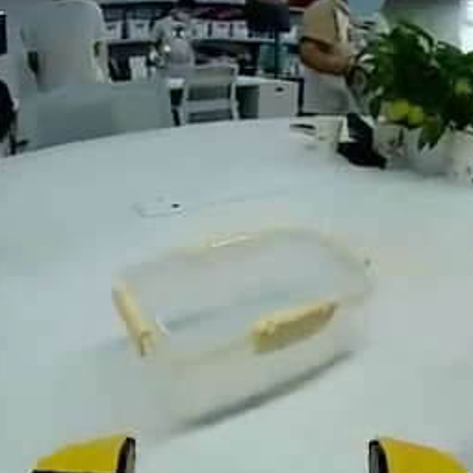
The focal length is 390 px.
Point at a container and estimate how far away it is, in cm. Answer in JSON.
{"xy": [216, 321], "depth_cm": 33.9}
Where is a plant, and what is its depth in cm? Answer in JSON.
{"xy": [431, 88], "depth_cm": 67.8}
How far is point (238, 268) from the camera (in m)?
0.341
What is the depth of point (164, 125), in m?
1.127
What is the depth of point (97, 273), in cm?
40.2
